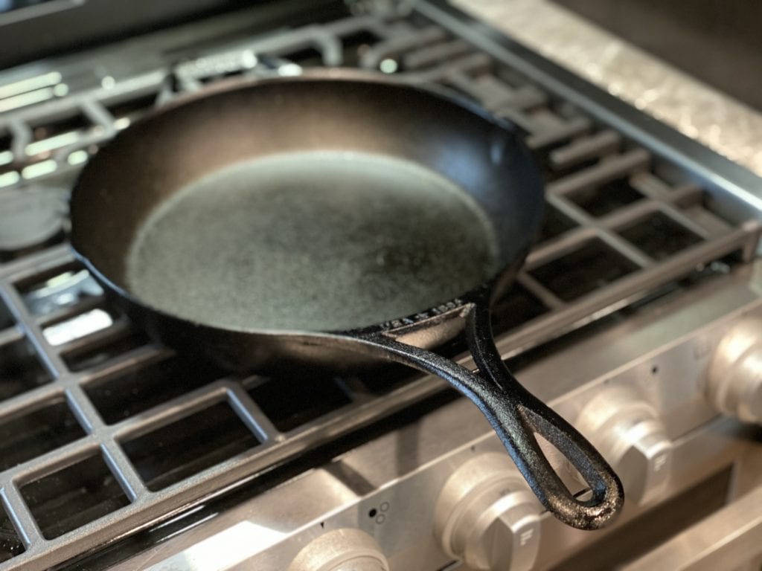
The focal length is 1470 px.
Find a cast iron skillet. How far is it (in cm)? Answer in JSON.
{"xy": [330, 242], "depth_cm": 82.2}
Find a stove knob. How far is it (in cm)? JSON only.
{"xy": [629, 441], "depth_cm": 71.5}
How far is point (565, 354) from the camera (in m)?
0.744
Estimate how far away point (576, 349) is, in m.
0.746
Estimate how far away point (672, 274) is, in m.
0.777
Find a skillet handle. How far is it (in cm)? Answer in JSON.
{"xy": [521, 423], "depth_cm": 61.0}
